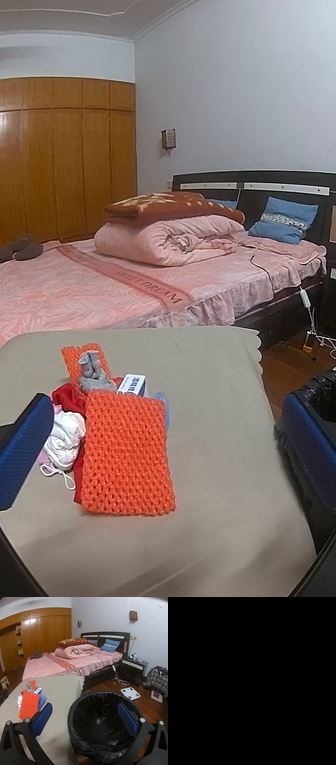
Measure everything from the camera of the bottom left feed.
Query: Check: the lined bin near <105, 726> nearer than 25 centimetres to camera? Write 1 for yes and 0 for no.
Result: 0
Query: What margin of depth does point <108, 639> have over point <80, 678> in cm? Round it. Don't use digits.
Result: One hundred nineteen centimetres
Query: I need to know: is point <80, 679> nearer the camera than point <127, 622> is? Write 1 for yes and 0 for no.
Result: 1
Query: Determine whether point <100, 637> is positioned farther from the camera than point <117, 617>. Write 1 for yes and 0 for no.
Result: 1
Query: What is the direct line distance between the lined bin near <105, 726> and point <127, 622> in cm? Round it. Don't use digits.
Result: Two hundred five centimetres
